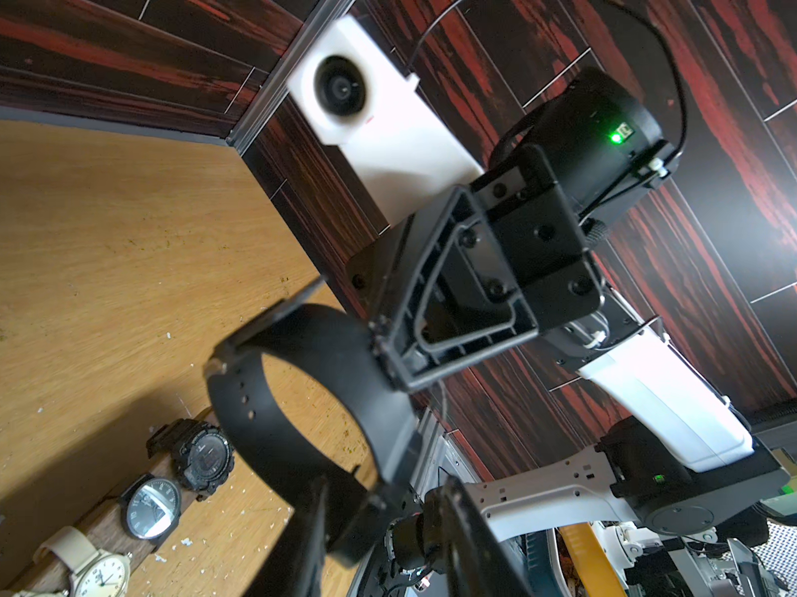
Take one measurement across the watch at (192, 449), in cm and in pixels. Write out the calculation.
Physical size ≈ 7.4 cm
Opposite edges: (164, 425), (226, 479)
Size in pixels = √((226 - 164)² + (479 - 425)²) = 82 px
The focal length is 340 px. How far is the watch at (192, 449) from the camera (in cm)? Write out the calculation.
Depth = focal length · physical size / size in pixels = 340 · 7.4 / 82 = 30.7 cm
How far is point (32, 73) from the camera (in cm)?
41.7
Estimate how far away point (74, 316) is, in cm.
36.4
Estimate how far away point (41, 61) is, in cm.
41.4
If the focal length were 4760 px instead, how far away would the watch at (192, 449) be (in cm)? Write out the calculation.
Depth = focal length · physical size / size in pixels = 4760 · 7.4 / 82 = 429.6 cm
